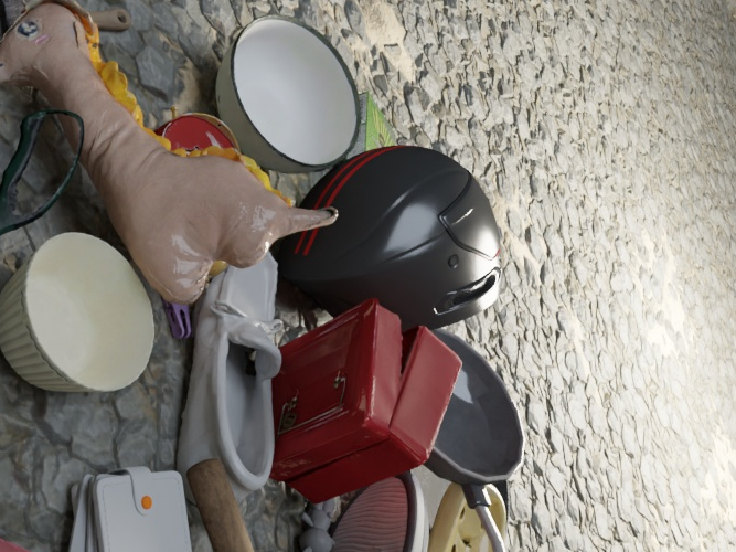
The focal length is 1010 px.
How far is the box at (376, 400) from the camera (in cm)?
87.2
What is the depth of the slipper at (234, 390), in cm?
86.0
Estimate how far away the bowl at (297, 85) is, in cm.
97.8
